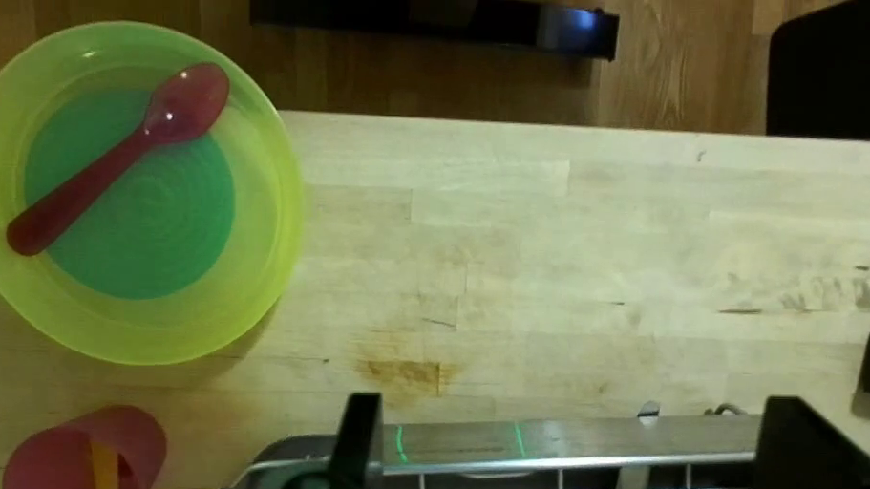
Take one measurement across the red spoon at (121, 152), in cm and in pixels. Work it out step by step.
True size ≈ 15.5 cm
Edge pixels: (7, 236), (227, 76)
Size in the image = √((227 − 7)² + (236 − 76)²) = 272 px
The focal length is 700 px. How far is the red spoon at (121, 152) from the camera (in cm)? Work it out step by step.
Depth = focal length × true size / size in the image = 700 × 15.5 / 272 = 39.9 cm
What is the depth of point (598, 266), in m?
0.469
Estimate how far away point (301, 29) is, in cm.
120.3
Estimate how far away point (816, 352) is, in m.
0.494
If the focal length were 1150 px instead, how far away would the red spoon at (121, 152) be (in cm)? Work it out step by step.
Depth = focal length × true size / size in the image = 1150 × 15.5 / 272 = 65.5 cm
